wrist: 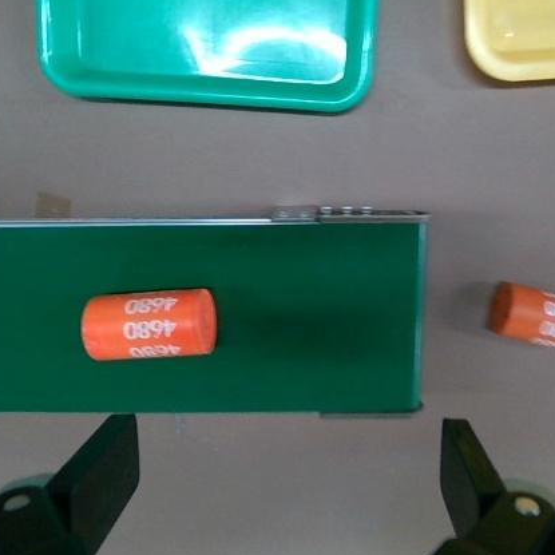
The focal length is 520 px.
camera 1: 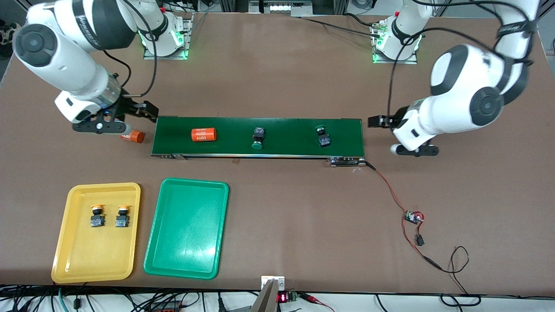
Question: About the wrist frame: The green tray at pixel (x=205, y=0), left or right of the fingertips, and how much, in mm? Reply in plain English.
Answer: For the fingers to line up with the green tray at pixel (x=205, y=0), the hand should shift 83 mm left.

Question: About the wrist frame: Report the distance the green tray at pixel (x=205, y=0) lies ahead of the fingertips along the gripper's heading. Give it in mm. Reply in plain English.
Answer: Projected onto the approach axis, the distance from the fingertips to the green tray at pixel (x=205, y=0) comes to 264 mm.

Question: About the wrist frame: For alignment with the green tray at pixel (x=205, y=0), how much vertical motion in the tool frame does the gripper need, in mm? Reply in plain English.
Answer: Relative to where the jaws point in the wrist view, the green tray at pixel (x=205, y=0) is 219 mm up.

